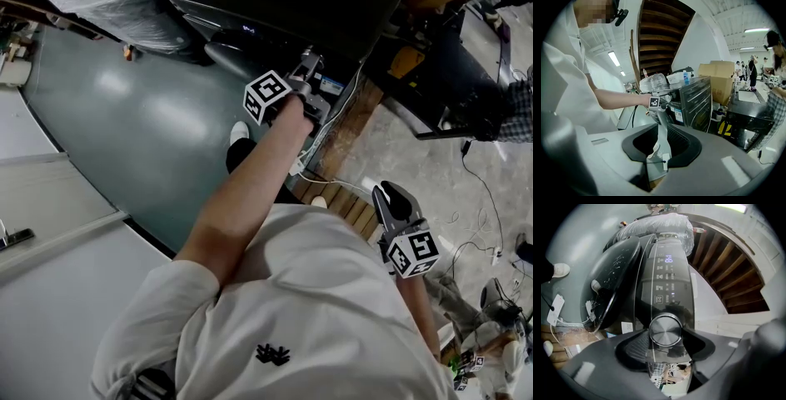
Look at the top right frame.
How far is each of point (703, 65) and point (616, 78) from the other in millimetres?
4366

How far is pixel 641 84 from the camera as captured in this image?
50.07 inches

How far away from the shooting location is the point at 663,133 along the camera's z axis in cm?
103.0

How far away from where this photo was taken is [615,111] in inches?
72.74

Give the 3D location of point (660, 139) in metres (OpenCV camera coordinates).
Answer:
(-0.050, 0.792, 0.903)

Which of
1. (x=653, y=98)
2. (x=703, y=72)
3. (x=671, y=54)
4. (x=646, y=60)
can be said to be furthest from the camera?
(x=671, y=54)

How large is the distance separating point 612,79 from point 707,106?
151.61 inches

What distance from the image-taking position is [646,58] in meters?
1.419

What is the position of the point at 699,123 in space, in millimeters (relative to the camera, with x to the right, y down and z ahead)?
(347, 269, 491)

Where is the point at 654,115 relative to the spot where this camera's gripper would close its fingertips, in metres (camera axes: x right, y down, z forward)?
(-0.222, 0.402, 1.217)

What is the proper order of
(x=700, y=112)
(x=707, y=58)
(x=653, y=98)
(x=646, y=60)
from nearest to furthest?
(x=653, y=98), (x=700, y=112), (x=707, y=58), (x=646, y=60)

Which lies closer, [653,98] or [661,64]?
[653,98]

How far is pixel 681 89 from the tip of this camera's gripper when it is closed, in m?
0.268

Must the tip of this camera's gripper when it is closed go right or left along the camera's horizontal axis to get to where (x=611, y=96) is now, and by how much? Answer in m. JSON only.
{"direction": "left", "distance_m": 0.225}

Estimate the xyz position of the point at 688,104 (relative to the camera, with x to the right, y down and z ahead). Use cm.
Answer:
(17.3, 5.5, 37.6)

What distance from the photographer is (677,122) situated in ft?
1.426

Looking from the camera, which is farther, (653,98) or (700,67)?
(700,67)

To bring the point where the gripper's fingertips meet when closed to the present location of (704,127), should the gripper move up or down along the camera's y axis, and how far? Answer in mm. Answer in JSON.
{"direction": "down", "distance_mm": 347}

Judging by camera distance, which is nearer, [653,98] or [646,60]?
[653,98]

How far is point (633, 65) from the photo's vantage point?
1696 mm

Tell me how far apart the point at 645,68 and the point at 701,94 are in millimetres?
1807

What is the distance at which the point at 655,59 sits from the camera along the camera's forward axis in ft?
5.374

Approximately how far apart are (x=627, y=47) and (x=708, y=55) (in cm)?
266.8

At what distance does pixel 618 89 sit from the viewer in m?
2.921

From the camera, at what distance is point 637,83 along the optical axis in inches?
74.95

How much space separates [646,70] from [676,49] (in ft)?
4.015

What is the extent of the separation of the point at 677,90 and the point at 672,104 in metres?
0.129
